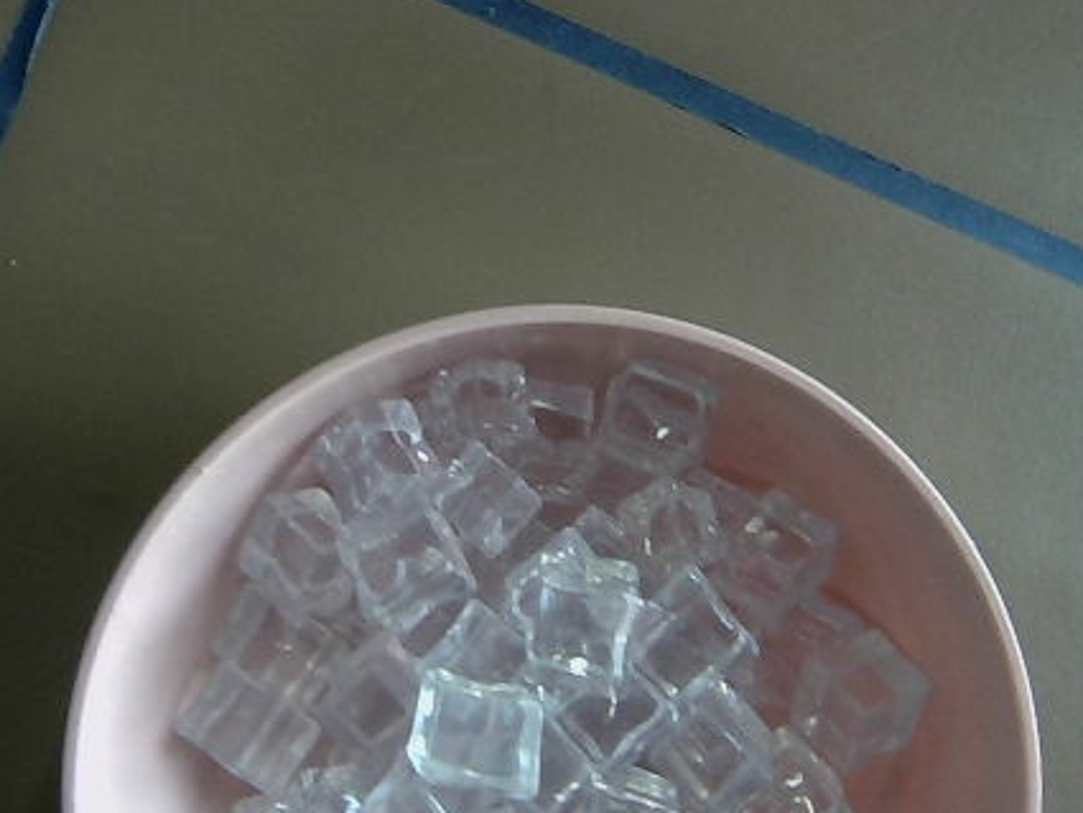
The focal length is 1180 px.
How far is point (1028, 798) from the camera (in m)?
0.244
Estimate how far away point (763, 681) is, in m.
0.286
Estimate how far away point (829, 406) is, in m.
0.241
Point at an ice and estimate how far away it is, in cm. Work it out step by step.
Pixel: (477, 730)
Edge pixels: (412, 721), (537, 745)
Size in the image = sqrt((537 - 412)**2 + (745 - 721)**2) = 127 px
True size ~ 2.9 cm
Distance from the camera = focal length * true size / size in the image = 1180 * 2.9 / 127 = 26.9 cm
